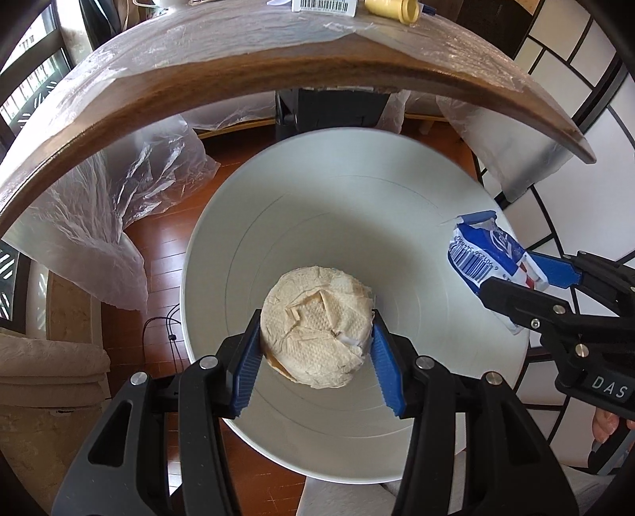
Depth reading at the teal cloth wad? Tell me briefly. The camera can't see the teal cloth wad from here.
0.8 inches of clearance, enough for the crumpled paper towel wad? no
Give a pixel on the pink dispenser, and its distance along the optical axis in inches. I can't find the pink dispenser in this picture.
